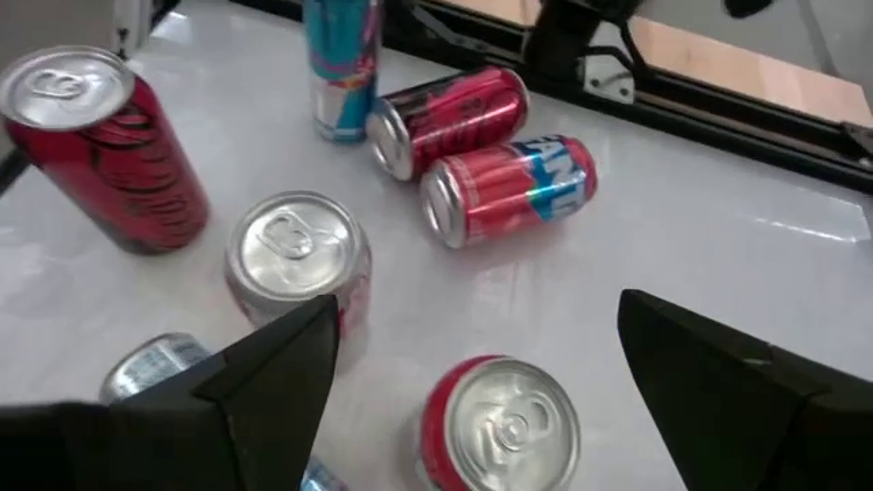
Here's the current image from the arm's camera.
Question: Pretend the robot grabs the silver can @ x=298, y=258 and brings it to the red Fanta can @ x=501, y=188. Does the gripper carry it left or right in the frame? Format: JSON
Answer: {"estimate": "right"}

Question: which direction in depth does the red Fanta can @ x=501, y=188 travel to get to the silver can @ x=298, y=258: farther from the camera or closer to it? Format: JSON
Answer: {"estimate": "closer"}

